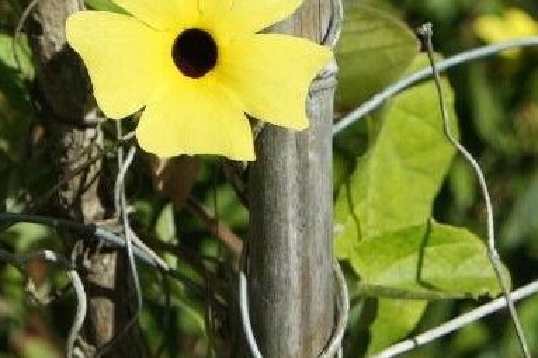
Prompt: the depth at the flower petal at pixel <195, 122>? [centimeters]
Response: 34.3 centimeters

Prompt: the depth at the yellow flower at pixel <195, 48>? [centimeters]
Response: 35.5 centimeters

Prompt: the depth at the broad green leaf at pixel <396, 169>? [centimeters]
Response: 42.5 centimeters

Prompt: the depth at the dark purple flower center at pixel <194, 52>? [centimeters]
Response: 35.5 centimeters

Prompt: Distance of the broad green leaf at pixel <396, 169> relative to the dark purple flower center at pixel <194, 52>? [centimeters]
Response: 8.3 centimeters

